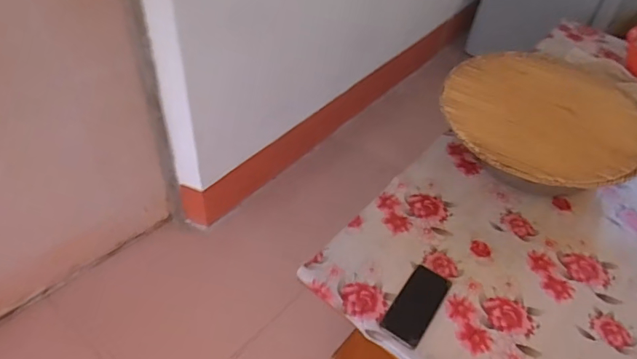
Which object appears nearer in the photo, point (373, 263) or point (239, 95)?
point (373, 263)

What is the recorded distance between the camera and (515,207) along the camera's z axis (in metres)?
1.062

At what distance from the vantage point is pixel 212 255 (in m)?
1.556

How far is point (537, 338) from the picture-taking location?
85.5 centimetres

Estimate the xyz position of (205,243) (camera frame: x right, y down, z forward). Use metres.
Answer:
(-0.380, 0.215, 1.574)

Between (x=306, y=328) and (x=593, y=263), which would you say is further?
(x=306, y=328)

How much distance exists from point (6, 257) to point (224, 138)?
67.3cm

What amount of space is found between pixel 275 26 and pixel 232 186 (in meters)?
0.550

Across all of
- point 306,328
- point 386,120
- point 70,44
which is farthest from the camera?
point 386,120

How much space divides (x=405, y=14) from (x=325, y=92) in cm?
51.1

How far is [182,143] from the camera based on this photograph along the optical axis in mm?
1361

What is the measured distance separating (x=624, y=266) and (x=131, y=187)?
51.37 inches

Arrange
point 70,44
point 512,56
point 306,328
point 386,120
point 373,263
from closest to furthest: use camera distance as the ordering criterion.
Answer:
point 373,263
point 70,44
point 512,56
point 306,328
point 386,120

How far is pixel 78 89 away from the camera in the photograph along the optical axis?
1.153m

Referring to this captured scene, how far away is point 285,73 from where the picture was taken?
162.5 cm

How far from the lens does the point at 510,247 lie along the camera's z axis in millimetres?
983

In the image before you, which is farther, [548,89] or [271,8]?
[271,8]

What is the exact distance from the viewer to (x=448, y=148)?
1172 mm

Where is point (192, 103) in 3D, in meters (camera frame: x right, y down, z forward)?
(-0.343, -0.208, 1.267)

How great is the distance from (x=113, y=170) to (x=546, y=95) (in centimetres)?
118.2

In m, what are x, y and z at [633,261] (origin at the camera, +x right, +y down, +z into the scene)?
(0.644, 0.168, 0.968)

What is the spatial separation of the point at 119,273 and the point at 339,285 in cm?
90.1

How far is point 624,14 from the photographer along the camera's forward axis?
2391 millimetres
